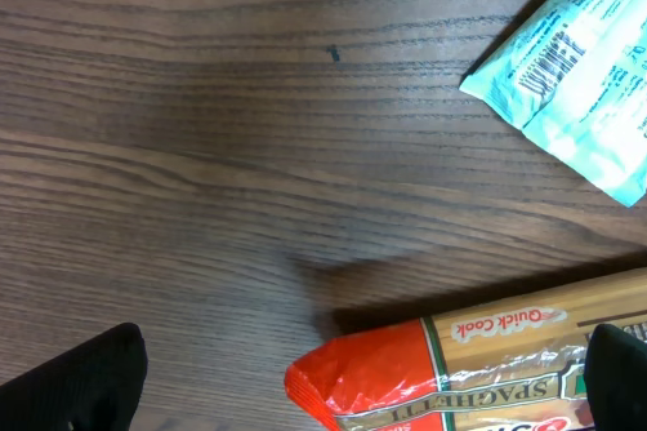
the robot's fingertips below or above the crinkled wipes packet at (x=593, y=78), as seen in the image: below
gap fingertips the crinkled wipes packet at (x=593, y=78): 5.4 in
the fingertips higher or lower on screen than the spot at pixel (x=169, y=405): higher
